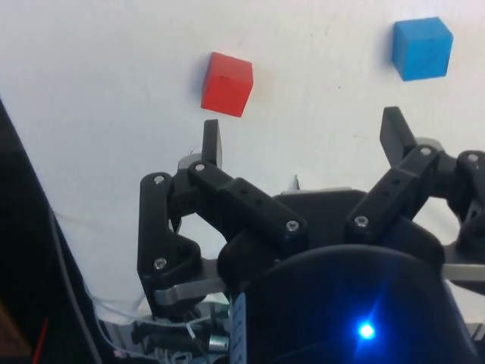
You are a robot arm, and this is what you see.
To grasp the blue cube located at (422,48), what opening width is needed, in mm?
77 mm.
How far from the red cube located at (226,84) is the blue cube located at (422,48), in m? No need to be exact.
0.21 m.
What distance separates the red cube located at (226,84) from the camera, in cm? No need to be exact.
52 cm.
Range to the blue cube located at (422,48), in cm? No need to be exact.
50 cm.
